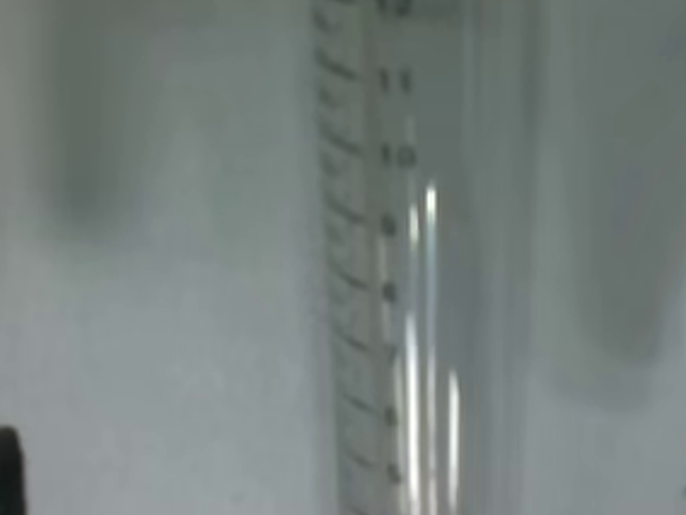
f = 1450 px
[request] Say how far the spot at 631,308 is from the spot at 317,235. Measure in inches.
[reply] 1.1 inches
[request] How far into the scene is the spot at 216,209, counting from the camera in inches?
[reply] 5.2 inches
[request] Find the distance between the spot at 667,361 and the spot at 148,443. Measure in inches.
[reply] 2.0 inches
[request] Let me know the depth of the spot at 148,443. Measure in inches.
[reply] 5.7 inches
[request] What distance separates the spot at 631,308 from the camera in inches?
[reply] 5.3 inches
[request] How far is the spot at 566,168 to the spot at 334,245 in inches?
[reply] 0.8 inches
